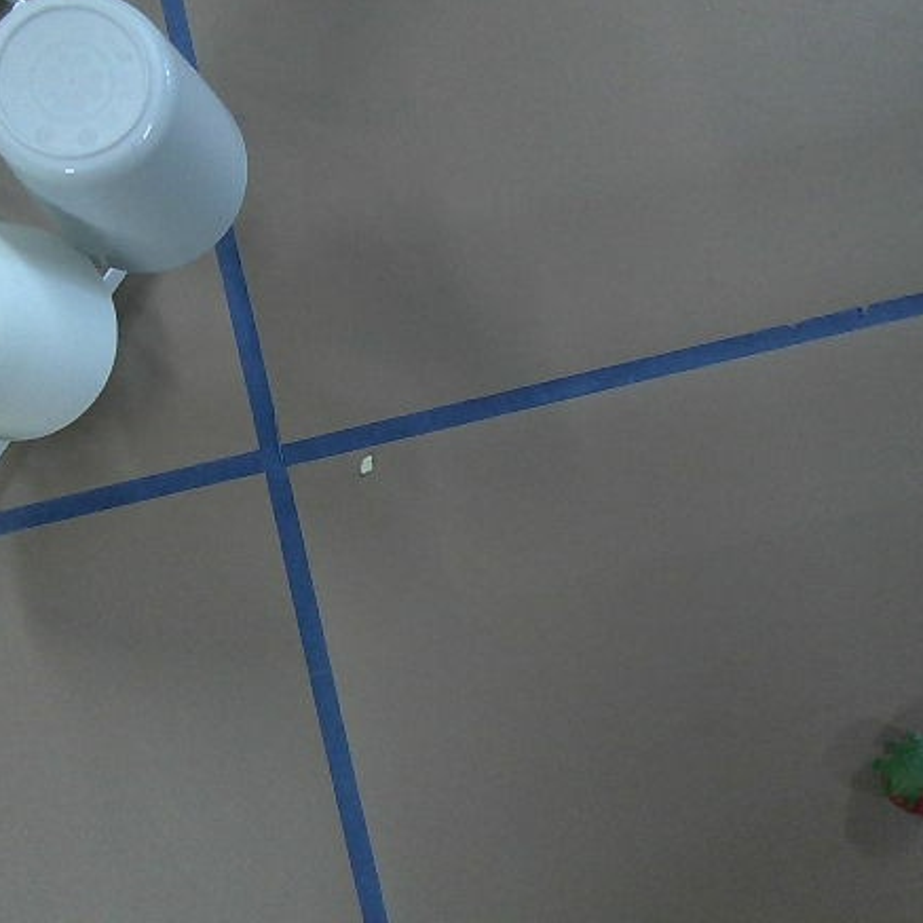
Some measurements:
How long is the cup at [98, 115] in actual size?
0.098 metres.
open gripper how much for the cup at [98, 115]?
0.059 metres.
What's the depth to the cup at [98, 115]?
0.277 metres.
